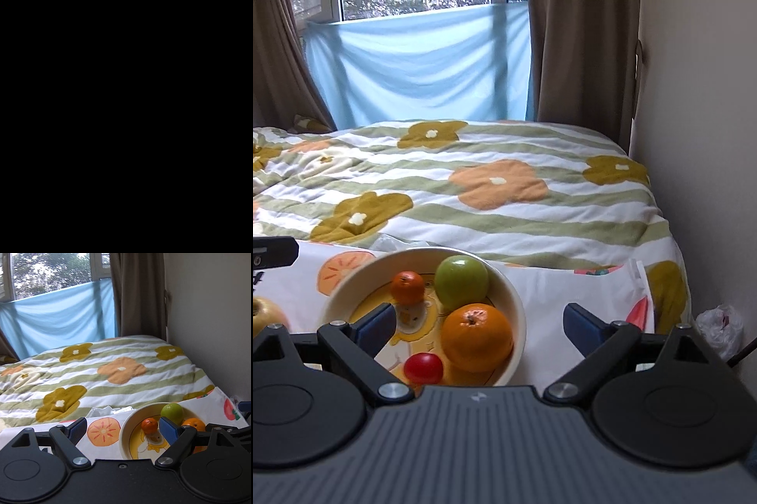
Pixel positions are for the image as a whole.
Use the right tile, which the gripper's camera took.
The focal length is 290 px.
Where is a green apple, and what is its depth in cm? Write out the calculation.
Pixel: (461, 282)
Edges: (434, 288), (488, 272)
Apparent span = √((488 - 434)² + (288 - 272)²) = 56 px
Actual span ≈ 5.4 cm
Depth = focal length · actual span / apparent span = 290 · 5.4 / 56 = 28.0 cm
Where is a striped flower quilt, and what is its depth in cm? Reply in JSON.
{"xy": [473, 186], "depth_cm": 80.1}
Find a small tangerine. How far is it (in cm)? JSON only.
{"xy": [408, 287], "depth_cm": 27.8}
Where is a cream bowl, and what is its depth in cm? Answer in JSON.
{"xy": [514, 299], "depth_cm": 25.9}
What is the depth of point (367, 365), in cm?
6.7
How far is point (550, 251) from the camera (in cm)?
58.4
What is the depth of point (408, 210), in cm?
72.6
